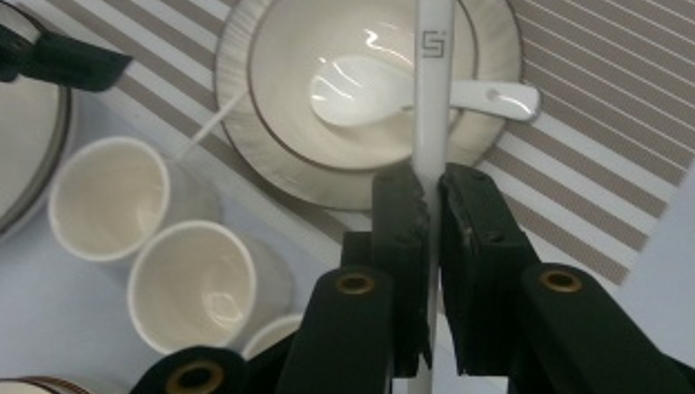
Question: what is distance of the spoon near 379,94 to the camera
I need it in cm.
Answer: Looks like 25.8 cm.

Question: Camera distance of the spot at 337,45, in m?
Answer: It's about 0.284 m away.

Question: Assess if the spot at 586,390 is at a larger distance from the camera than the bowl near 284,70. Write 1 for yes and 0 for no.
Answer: 0

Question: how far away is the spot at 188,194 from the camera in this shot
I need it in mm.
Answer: I'd estimate 263 mm.

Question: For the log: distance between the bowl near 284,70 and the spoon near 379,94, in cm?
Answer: Roughly 5.5 cm in a straight line.

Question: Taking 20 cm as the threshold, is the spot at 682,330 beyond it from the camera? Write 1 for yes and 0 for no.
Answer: 1

